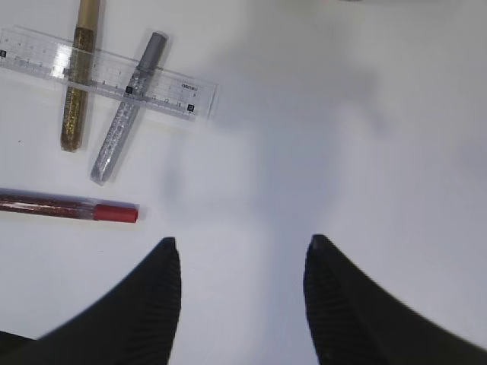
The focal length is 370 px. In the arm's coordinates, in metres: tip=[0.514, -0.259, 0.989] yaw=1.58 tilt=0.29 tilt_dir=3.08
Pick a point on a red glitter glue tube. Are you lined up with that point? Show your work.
Red glitter glue tube: pixel (68, 206)
Going straight down, the gripper lands at: (232, 166)
Offset right in the image ~ -0.133 m
Offset up in the image ~ -0.031 m
Image right, in the arm's axes = (cos(yaw), sin(yaw)) = (cos(1.58), sin(1.58)) = (-0.009, 1.000)
Image up, in the arm's axes = (-sin(yaw), cos(yaw)) = (-1.000, -0.009)
Move = offset right * image right + offset up * image up = -0.133 * (-0.009, 1.000) + (-0.031) * (-1.000, -0.009) = (0.032, -0.133) m
Goal = tip + move = (0.514, -0.259) + (0.032, -0.133) = (0.546, -0.392) m
Length of the move = sqrt(0.032**2 + (-0.133)**2) = 0.137 m
Lined up (within 0.02 m)? 0.137 >= 0.02, so no
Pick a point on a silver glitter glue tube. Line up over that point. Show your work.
Silver glitter glue tube: pixel (125, 118)
Going straight down, the gripper lands at: (232, 166)
Offset right in the image ~ -0.086 m
Offset up in the image ~ 0.041 m
Image right, in the arm's axes = (cos(yaw), sin(yaw)) = (cos(1.58), sin(1.58)) = (-0.009, 1.000)
Image up, in the arm's axes = (-sin(yaw), cos(yaw)) = (-1.000, -0.009)
Move = offset right * image right + offset up * image up = -0.086 * (-0.009, 1.000) + 0.041 * (-1.000, -0.009) = (-0.040, -0.086) m
Goal = tip + move = (0.514, -0.259) + (-0.040, -0.086) = (0.474, -0.345) m
Length of the move = sqrt((-0.040)**2 + (-0.086)**2) = 0.095 m
Lined up before moving (within 0.02 m)? 0.095 >= 0.02, so no
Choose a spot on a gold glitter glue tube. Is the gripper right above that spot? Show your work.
Gold glitter glue tube: pixel (79, 84)
Going straight down, the gripper lands at: (232, 166)
Offset right in the image ~ -0.121 m
Offset up in the image ~ 0.067 m
Image right, in the arm's axes = (cos(yaw), sin(yaw)) = (cos(1.58), sin(1.58)) = (-0.009, 1.000)
Image up, in the arm's axes = (-sin(yaw), cos(yaw)) = (-1.000, -0.009)
Move = offset right * image right + offset up * image up = -0.121 * (-0.009, 1.000) + 0.067 * (-1.000, -0.009) = (-0.066, -0.122) m
Goal = tip + move = (0.514, -0.259) + (-0.066, -0.122) = (0.448, -0.381) m
Length of the move = sqrt((-0.066)**2 + (-0.122)**2) = 0.139 m
Lined up (within 0.02 m)? 0.139 >= 0.02, so no
